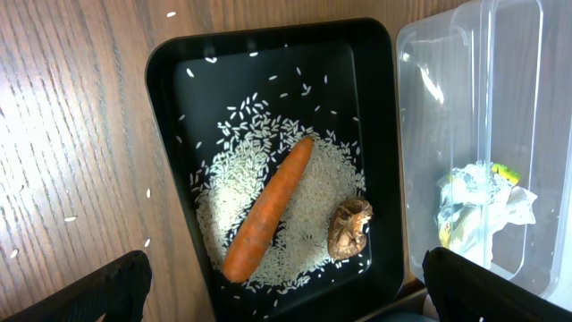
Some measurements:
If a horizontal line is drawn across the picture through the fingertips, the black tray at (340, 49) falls above it.
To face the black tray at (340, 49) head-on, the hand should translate 4.7 cm to the right and 4.8 cm up.
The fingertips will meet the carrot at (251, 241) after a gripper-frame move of 2.9 cm to the left, 8.9 cm down and 11.1 cm forward.
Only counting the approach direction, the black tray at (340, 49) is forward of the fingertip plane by 20.5 cm.
